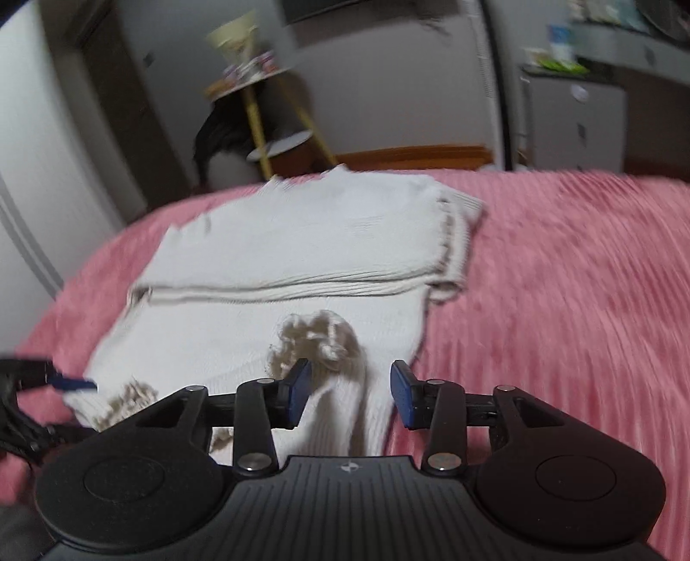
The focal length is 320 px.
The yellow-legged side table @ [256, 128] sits 149.9 cm from the camera.
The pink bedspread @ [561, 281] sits 20.2 cm from the camera.
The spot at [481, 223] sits 28.3 cm from the camera.
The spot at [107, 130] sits 205.8 cm from the camera.
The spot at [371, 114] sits 163.9 cm from the camera.
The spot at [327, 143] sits 186.0 cm from the camera.
